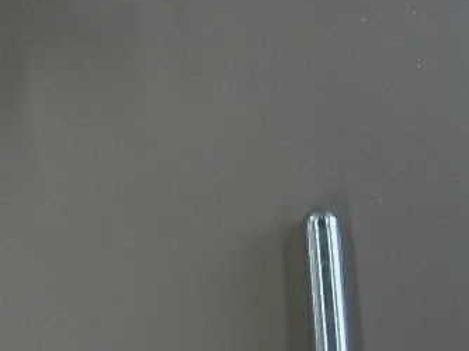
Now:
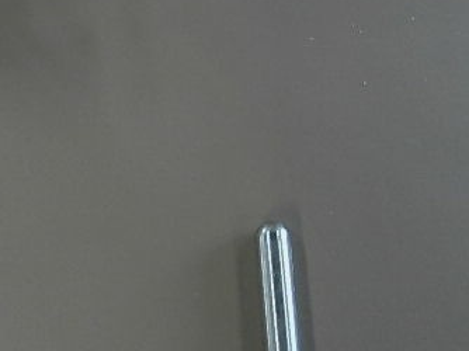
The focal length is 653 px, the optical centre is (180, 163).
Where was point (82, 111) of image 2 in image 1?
[124, 94]
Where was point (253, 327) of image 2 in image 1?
[299, 318]
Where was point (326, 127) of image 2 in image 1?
[377, 112]
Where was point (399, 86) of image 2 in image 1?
[455, 70]
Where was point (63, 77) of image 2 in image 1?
[105, 59]
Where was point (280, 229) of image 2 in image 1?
[329, 217]
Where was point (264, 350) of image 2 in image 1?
[310, 342]
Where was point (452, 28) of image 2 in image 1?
out of view
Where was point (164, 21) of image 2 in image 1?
[210, 1]
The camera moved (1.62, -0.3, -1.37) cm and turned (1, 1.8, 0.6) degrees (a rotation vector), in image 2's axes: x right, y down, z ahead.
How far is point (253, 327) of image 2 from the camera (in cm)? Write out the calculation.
Same point in image 1: (299, 318)
Lens distortion: small
Corrected for the turn = (299, 318) rotated by (-1, -1.8, -0.6) degrees = (280, 328)
Shift in x = 280 − 253 = 27 px
Pixels from centre = 280 − 180 = 100 px
Depth = (focal length × move right − pixels from centre × move ahead) ÷ shift = (653 × 1.62 − 100 × (-1.37)) ÷ 27 = (1057.86 − (-137)) ÷ 27 = 1194.86 ÷ 27 = 44.3 cm
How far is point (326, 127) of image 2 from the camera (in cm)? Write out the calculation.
Same point in image 1: (377, 112)
Lens distortion: small
Corrected for the turn = (377, 112) rotated by (-1, -1.8, -0.6) degrees = (354, 122)
Shift in x = 354 − 326 = 28 px
Pixels from centre = 354 − 180 = 174 px
Depth = (focal length × move right − pixels from centre × move ahead) ÷ shift = (653 × 1.62 − 174 × (-1.37)) ÷ 28 = (1057.86 − (-238.38)) ÷ 28 = 1296.24 ÷ 28 = 46.3 cm
